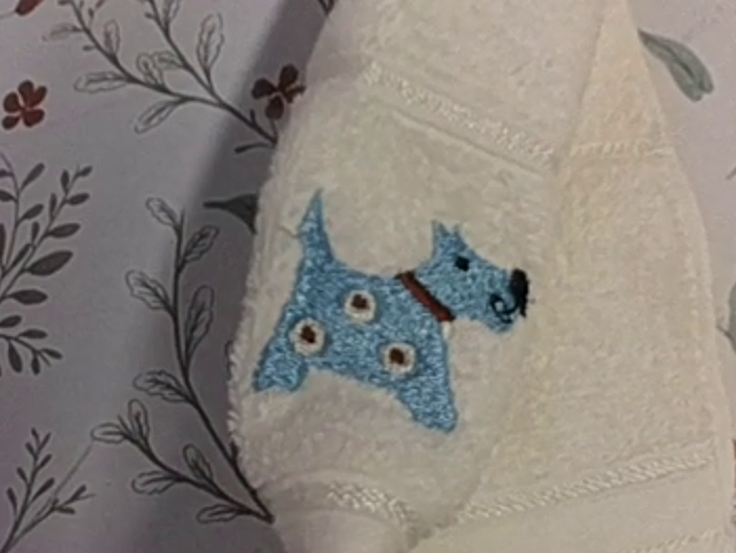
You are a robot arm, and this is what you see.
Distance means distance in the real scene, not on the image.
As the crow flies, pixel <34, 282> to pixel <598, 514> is 15cm.
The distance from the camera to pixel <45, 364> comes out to 17cm.
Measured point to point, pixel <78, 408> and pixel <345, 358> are 9cm apart.
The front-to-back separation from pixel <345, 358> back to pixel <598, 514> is 3cm.
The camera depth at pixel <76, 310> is 17cm.
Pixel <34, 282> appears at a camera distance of 17cm.
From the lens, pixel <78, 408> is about 17cm away.
